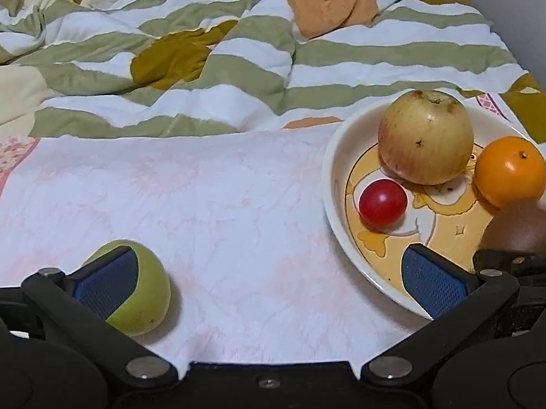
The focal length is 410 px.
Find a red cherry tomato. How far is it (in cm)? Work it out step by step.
Position in the image: (384, 198)
Edge pixels: (364, 221), (400, 186)
Span in pixels = sqrt((400 - 364)**2 + (221 - 186)**2) = 50 px
Actual span ~ 3.3 cm
Depth = focal length * actual span / span in pixels = 410 * 3.3 / 50 = 27.1 cm
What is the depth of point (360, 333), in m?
0.229
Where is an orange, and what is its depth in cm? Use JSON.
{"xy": [509, 168], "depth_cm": 25.9}
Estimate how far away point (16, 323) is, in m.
0.084
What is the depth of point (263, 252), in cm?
26.6
